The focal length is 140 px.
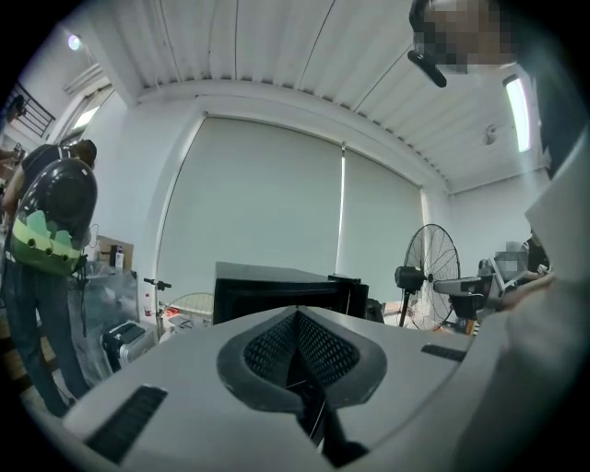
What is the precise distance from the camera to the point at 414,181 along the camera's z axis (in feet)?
6.368

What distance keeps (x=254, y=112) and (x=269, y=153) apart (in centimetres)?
58.1

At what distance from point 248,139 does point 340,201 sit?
49.93 inches

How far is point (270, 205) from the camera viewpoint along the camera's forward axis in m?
1.346

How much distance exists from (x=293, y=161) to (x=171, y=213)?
1.378 meters

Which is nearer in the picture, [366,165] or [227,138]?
[227,138]

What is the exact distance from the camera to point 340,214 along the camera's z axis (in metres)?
1.531

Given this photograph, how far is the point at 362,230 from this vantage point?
1593 mm

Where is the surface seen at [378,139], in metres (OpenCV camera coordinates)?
(1.149, -1.321, 1.520)

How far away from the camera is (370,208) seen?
1.654m

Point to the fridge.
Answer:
(268, 287)

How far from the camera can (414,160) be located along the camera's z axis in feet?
5.482

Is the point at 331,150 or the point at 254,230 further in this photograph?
the point at 331,150

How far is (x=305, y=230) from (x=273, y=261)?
449 mm

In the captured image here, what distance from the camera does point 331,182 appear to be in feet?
5.051

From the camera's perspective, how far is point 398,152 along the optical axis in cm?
162.2

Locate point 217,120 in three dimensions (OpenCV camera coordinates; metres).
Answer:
(-0.935, -1.401, 1.273)
